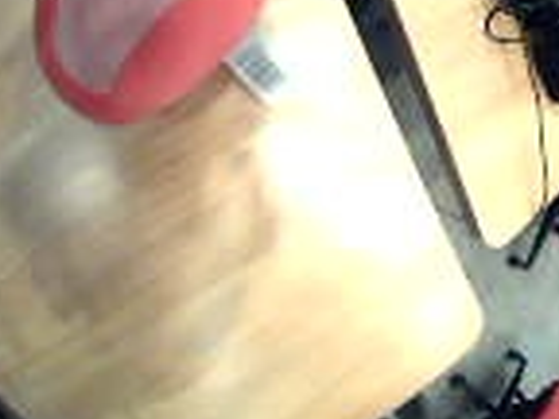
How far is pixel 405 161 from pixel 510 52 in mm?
205

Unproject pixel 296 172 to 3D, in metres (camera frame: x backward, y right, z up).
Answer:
(-0.189, 0.011, 0.023)

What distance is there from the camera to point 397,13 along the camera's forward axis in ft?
0.679

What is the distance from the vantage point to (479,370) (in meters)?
1.174

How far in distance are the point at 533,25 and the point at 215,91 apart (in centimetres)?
32.8

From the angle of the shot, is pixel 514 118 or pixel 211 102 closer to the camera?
pixel 211 102

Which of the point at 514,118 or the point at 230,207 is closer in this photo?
the point at 230,207

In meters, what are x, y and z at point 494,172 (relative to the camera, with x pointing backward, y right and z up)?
(-0.243, 0.214, 0.027)

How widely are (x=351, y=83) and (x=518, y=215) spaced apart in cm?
24.8

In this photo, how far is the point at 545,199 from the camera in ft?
0.796

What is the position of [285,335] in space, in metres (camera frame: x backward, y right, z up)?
(-0.214, -0.002, -0.088)

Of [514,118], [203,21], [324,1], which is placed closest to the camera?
[203,21]

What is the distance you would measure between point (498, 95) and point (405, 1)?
0.143 meters

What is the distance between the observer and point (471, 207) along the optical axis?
25.2 cm

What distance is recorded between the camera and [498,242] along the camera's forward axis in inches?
10.22

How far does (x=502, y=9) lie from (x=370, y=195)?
0.845 feet

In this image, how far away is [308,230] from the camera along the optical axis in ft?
0.649

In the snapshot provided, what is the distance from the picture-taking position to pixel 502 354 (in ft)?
3.842

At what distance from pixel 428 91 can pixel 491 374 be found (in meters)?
1.632

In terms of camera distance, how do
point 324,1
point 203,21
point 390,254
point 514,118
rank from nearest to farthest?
point 203,21
point 324,1
point 390,254
point 514,118

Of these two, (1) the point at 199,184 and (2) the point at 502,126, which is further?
(2) the point at 502,126

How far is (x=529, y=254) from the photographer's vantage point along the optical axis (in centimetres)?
97.8

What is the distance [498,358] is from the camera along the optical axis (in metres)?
1.175
